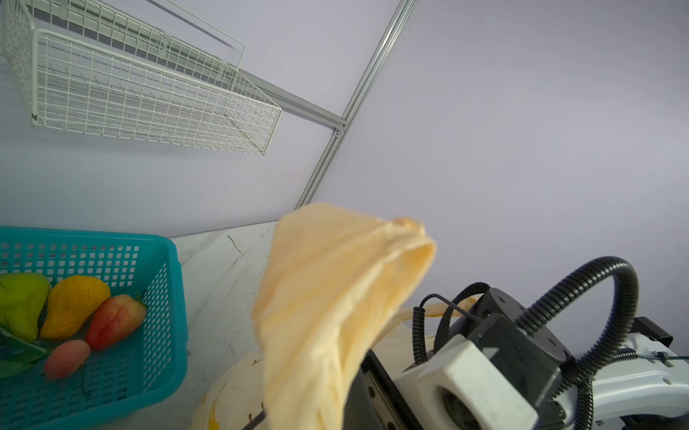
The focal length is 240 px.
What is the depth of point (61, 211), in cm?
40.9
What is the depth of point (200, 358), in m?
0.424
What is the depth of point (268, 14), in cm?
45.7
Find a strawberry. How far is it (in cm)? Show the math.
Pixel: (120, 314)
Opposite edges: (101, 305), (125, 337)
Span in pixels = √((125 − 101)² + (337 − 305)²) = 40 px
Real span ≈ 5.8 cm
Depth = focal length × real span / span in pixels = 240 × 5.8 / 40 = 34.8 cm
